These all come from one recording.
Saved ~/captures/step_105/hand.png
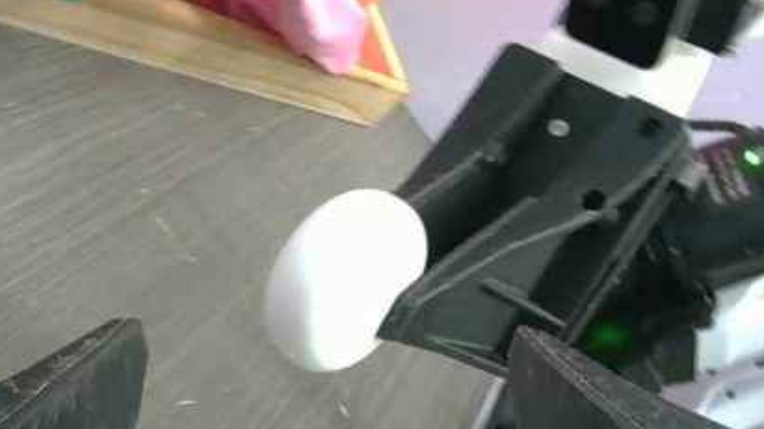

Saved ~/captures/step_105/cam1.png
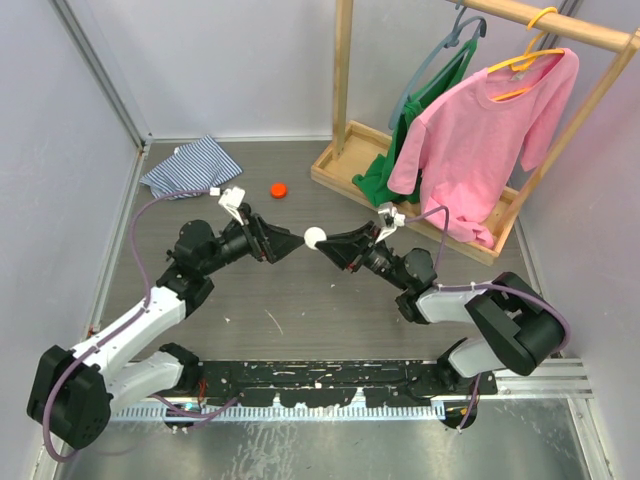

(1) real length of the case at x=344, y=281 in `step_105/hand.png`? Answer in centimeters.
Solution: About 4.8 cm.
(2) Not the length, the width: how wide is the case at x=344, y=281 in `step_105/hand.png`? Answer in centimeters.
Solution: About 3.1 cm.
